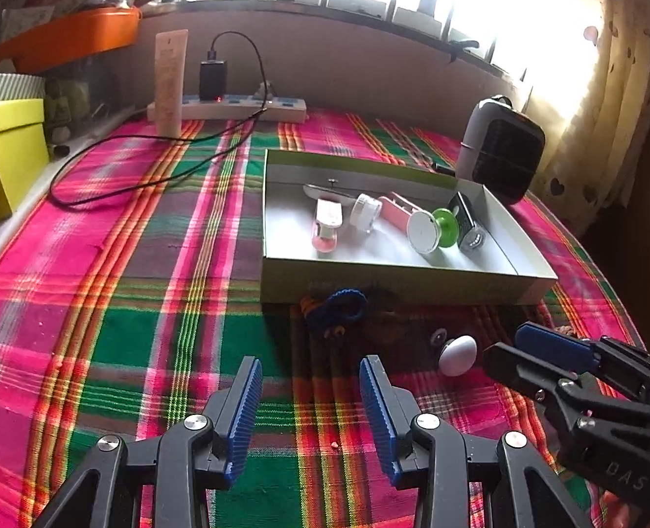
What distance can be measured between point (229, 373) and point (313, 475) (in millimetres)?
64

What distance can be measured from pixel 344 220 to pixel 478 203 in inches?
6.86

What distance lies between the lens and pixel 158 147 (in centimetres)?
30.5

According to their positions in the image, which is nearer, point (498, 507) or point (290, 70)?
point (498, 507)

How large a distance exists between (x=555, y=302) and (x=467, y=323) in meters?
0.140

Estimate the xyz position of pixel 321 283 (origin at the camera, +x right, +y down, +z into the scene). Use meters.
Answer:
(-0.002, 0.011, 0.164)

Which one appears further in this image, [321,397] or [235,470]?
[321,397]

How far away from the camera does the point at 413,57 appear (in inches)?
20.47

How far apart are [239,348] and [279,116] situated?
380mm

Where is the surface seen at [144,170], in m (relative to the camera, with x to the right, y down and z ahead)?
(-0.183, -0.100, 0.260)

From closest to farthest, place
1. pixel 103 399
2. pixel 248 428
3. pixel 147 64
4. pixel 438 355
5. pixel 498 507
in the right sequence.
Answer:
1. pixel 498 507
2. pixel 248 428
3. pixel 103 399
4. pixel 438 355
5. pixel 147 64

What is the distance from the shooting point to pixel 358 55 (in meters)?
0.507

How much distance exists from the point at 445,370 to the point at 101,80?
61.5 cm

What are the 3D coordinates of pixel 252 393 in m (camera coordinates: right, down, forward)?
(-0.026, 0.046, 0.098)

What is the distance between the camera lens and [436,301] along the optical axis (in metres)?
0.192

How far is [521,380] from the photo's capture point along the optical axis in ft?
0.350

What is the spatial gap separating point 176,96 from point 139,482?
0.380 meters

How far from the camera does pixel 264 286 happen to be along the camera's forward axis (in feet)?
0.527

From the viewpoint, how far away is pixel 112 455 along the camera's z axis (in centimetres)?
5.1

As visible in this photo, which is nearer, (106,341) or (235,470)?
(235,470)

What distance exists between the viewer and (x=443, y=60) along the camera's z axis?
1.730 feet

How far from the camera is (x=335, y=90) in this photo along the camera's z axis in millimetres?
551

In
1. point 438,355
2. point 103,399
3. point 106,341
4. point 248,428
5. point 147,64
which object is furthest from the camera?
point 147,64
